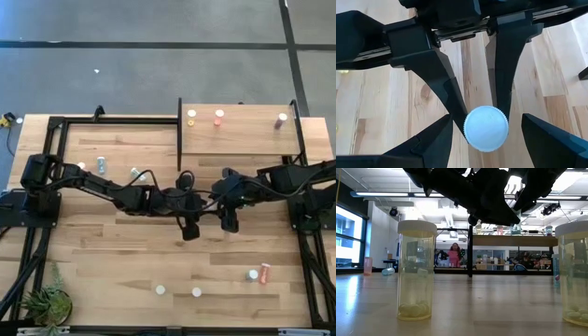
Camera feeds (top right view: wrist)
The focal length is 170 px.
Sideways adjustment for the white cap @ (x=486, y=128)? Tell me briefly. The off-center distance of the white cap @ (x=486, y=128) from the gripper centerline is 0.4 centimeters left.
